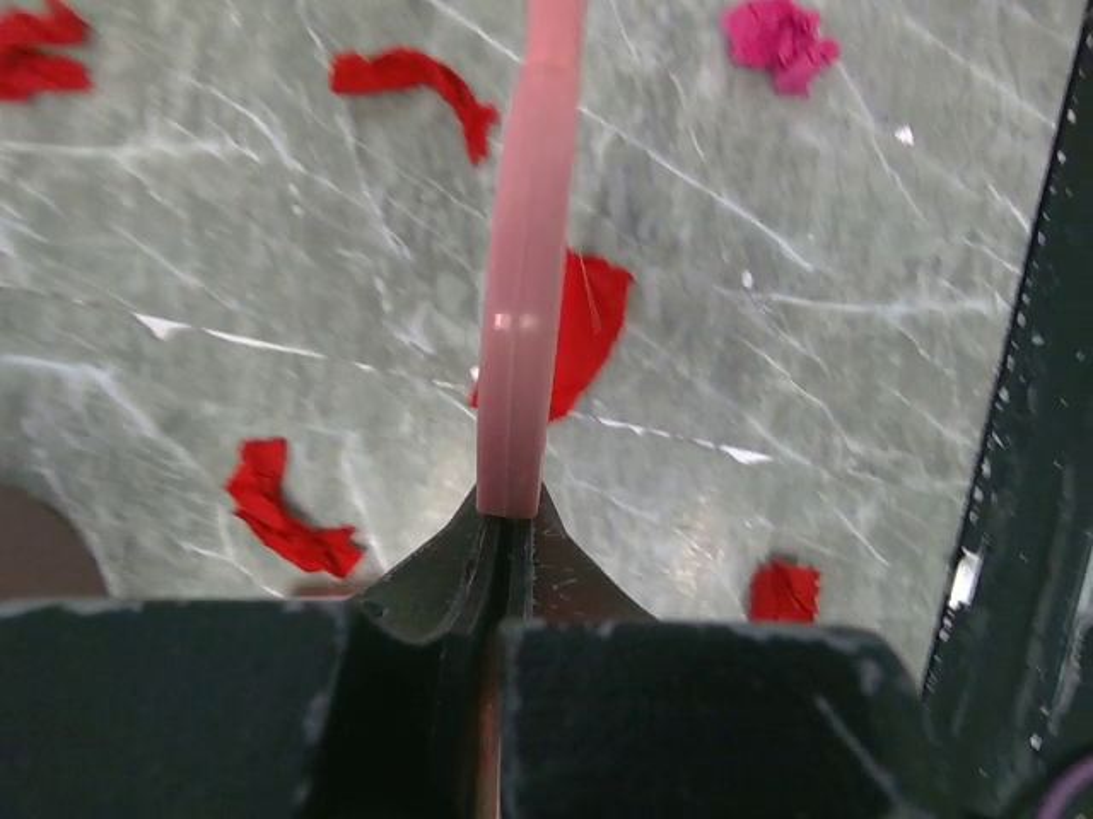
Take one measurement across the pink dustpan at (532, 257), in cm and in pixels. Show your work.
Real size ≈ 1.1 cm
Edge pixels: (490, 253), (562, 260)
Size in the image = √((562 − 490)² + (260 − 253)²) = 72 px
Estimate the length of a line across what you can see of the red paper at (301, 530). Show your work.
Real size ≈ 7.9 cm
Edge pixels: (241, 452), (338, 577)
Size in the image = √((338 − 241)² + (577 − 452)²) = 158 px
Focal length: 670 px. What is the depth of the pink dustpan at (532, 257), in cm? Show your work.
Depth = focal length × real size ÷ size in the image = 670 × 1.1 ÷ 72 = 10.2 cm
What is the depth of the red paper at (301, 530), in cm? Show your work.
Depth = focal length × real size ÷ size in the image = 670 × 7.9 ÷ 158 = 33.5 cm
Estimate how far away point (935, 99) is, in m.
0.330
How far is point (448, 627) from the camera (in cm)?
7.1
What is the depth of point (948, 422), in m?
0.333
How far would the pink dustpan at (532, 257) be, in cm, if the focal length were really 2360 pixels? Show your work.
Depth = focal length × real size ÷ size in the image = 2360 × 1.1 ÷ 72 = 36.1 cm
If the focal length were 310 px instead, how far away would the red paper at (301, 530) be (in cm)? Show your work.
Depth = focal length × real size ÷ size in the image = 310 × 7.9 ÷ 158 = 15.5 cm
